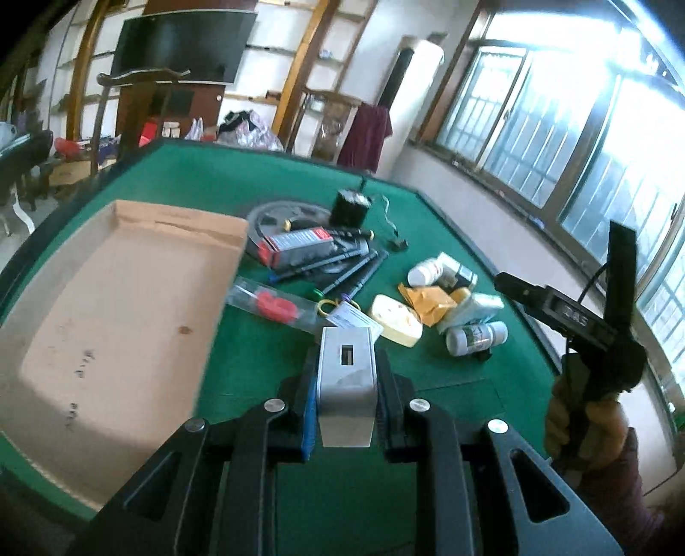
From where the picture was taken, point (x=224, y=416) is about 162mm away.
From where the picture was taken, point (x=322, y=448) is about 170mm away.
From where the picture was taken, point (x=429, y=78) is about 1373mm away.
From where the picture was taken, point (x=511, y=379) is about 290mm away.
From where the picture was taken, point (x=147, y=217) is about 252mm away.
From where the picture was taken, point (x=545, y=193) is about 1042mm away.
